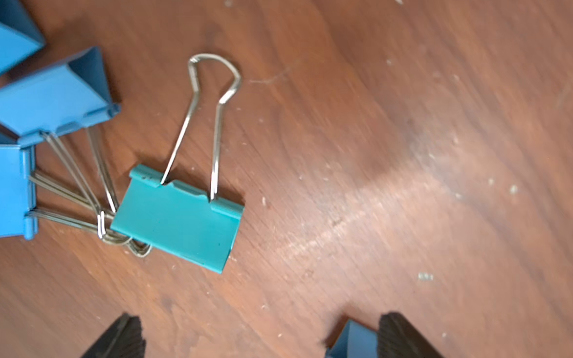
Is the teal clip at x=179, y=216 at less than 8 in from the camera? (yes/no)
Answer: Yes.
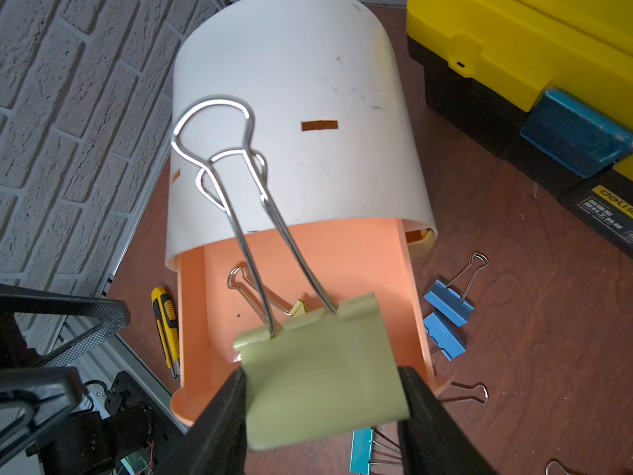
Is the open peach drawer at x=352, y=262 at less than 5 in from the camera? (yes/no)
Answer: No.
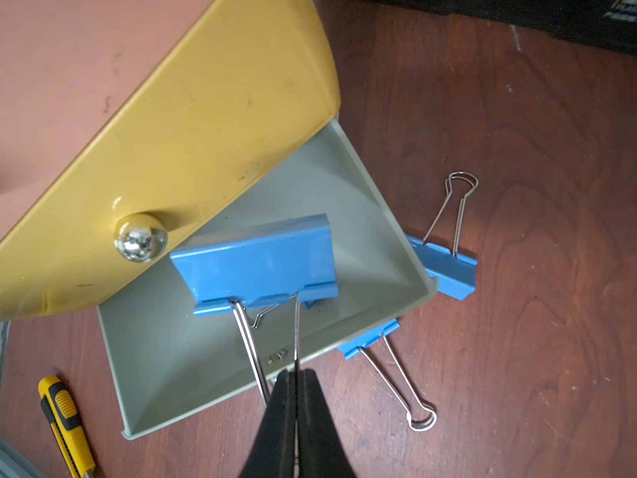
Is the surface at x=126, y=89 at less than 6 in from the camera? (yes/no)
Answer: Yes.
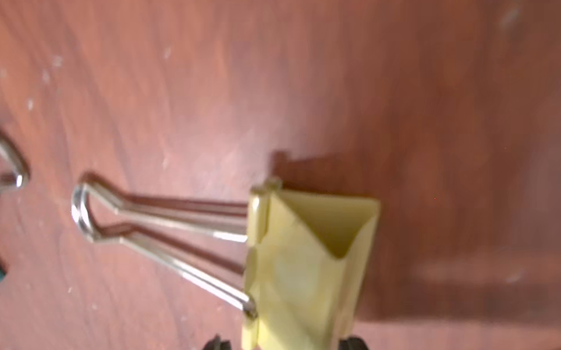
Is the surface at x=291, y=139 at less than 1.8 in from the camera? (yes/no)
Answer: No.
